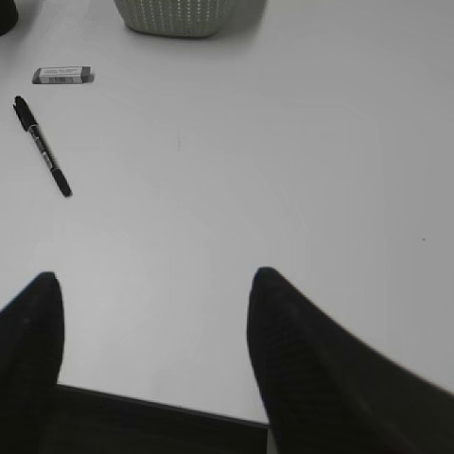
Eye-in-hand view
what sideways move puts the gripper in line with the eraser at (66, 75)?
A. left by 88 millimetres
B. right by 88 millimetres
A. left by 88 millimetres
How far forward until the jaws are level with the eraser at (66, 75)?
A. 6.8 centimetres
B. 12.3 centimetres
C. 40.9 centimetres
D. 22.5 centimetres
C. 40.9 centimetres
